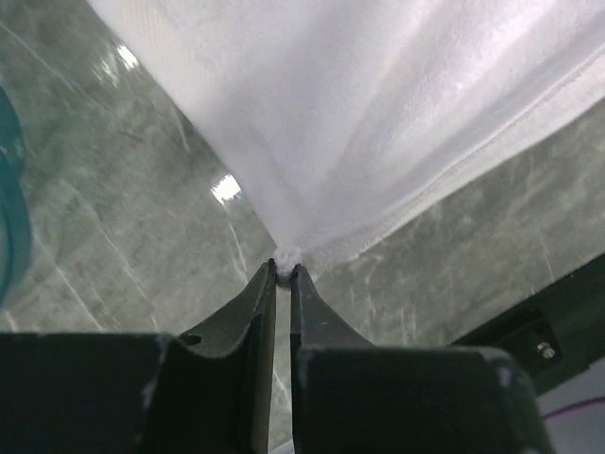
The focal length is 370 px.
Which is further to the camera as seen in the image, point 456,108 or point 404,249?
point 404,249

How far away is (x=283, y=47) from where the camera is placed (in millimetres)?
171

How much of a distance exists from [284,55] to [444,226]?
152 mm

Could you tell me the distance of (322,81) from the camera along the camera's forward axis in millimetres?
178

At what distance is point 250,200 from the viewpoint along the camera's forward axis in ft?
0.68

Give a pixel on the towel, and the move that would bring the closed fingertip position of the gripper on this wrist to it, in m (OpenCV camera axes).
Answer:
(378, 113), offset (0.045, -0.076, 0.037)

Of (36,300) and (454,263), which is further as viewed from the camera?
(454,263)

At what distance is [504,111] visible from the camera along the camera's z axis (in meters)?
0.19

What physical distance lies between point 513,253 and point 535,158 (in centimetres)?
7.3

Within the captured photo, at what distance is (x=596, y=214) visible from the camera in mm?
264

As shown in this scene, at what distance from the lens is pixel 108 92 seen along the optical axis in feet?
0.59

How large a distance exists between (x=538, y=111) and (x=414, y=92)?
83mm

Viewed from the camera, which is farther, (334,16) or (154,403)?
(334,16)

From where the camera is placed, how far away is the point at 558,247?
0.27 meters

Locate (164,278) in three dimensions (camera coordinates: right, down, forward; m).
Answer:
(-0.087, 0.031, 0.235)

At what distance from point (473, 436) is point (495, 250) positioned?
269mm

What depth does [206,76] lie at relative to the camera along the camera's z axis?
17.6 cm

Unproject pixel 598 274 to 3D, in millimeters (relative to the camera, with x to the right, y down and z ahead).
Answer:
(237, 36, 291)
